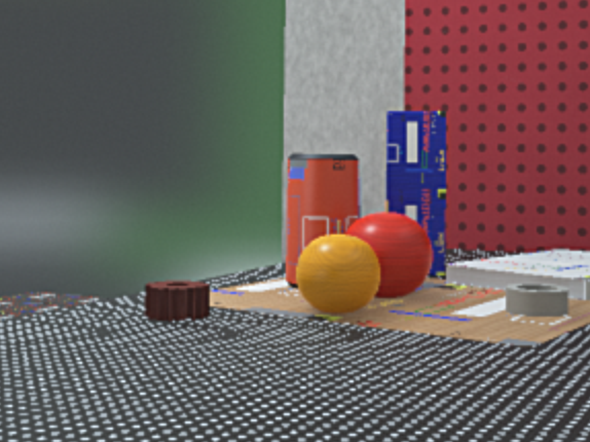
Judging by depth only, is the gear at 177,301 nearer to the viewer than the can at 319,202? Reply YES or NO.
=> YES
Distance between the can at 319,202 and the book at 558,270 please
Use cm.
=> 23.0 centimeters
camera distance: the box at 420,173 less than the point at 502,105? Reply YES or NO.
=> YES
